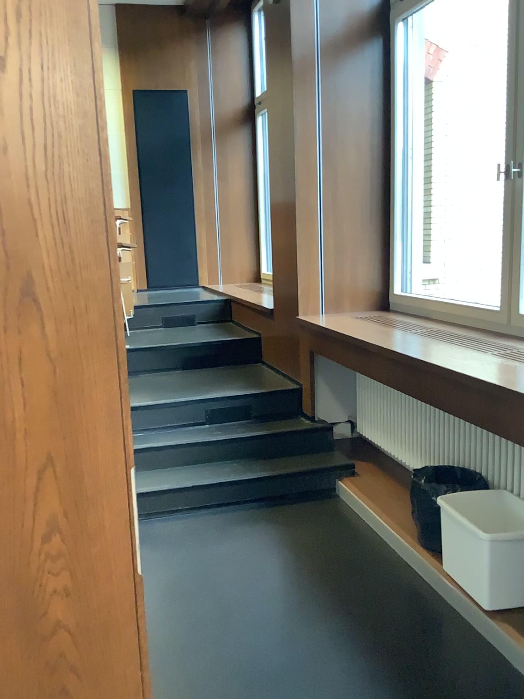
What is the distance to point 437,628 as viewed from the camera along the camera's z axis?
104 inches

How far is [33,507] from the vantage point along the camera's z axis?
1.23 m

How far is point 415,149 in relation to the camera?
14.7 ft

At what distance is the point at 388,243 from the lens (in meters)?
4.54

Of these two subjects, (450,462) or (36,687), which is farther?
(450,462)

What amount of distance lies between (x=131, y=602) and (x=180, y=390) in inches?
138

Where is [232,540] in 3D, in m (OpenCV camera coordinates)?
(-0.15, 0.95, 3.43)

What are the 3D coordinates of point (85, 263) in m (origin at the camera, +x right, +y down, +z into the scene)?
(-0.30, -0.15, 1.17)

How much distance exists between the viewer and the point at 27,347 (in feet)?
3.88

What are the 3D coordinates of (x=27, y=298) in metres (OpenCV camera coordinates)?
(-0.40, -0.09, 1.17)

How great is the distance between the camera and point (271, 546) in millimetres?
3359

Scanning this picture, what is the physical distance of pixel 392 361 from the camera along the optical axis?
10.5ft

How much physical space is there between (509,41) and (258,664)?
280 cm

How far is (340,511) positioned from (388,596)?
92cm

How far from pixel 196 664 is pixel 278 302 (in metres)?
2.64

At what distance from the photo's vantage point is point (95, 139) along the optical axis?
1142 millimetres

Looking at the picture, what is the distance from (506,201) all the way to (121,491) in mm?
2603

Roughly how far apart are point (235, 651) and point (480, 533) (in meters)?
1.00

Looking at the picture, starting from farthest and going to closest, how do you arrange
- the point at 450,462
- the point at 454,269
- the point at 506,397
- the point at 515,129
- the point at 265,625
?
the point at 454,269
the point at 450,462
the point at 515,129
the point at 265,625
the point at 506,397

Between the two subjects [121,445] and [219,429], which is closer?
[121,445]

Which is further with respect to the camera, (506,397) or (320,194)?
(320,194)

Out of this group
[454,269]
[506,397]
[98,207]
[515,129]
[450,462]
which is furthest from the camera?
[454,269]

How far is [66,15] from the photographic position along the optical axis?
3.65 feet
